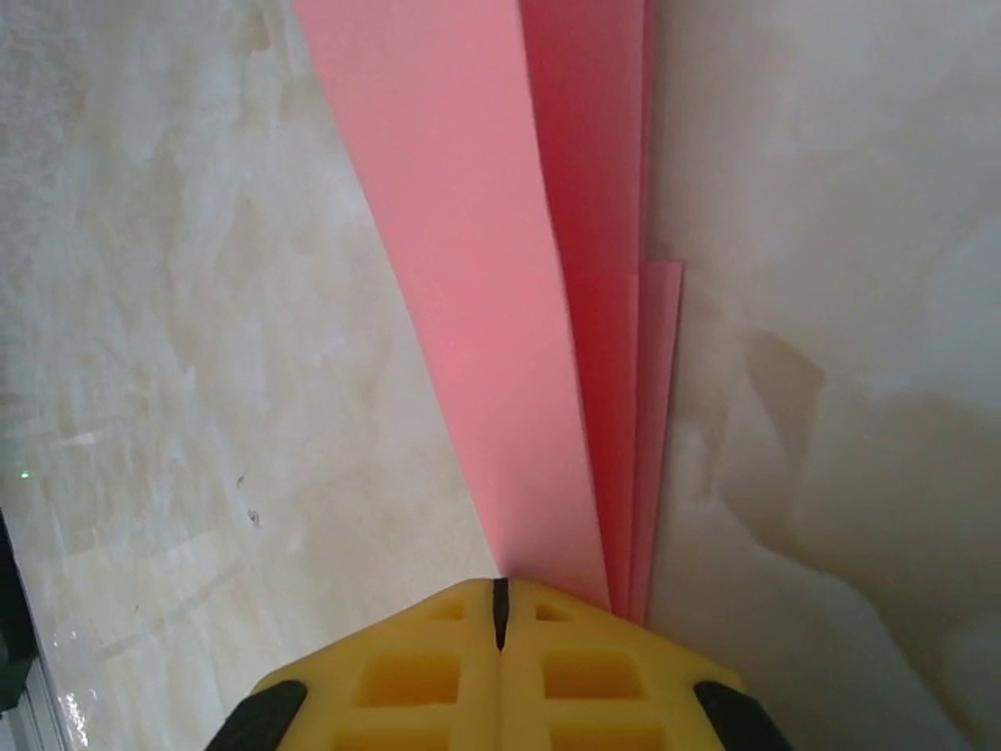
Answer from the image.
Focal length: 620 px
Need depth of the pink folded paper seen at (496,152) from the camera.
8.9 centimetres.
